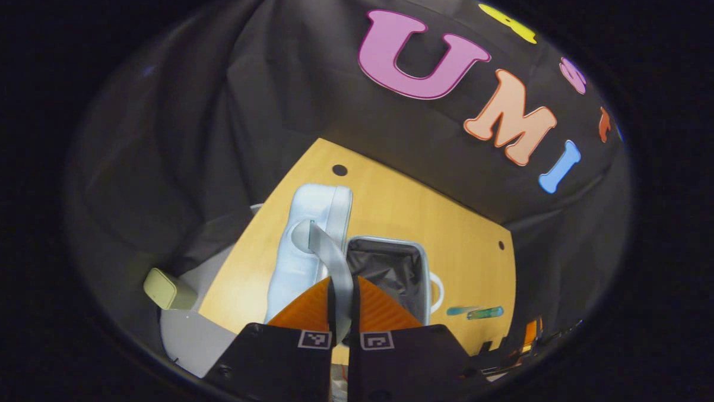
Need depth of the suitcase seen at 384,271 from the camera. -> 46.1 cm
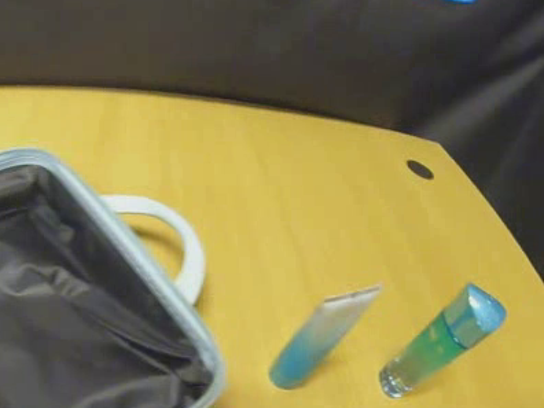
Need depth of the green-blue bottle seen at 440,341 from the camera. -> 30.4 cm
